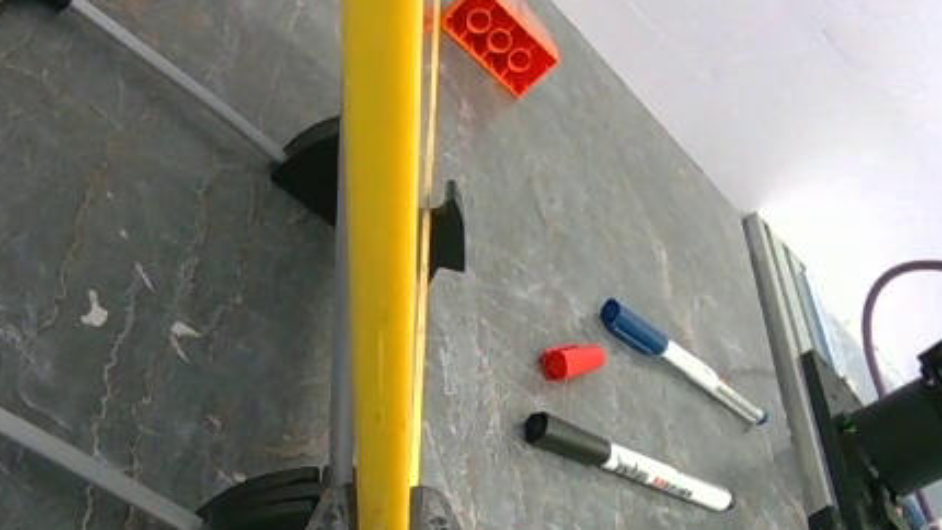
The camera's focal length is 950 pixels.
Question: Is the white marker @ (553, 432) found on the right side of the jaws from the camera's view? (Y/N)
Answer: Y

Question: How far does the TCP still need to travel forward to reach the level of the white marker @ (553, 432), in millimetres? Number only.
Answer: 123

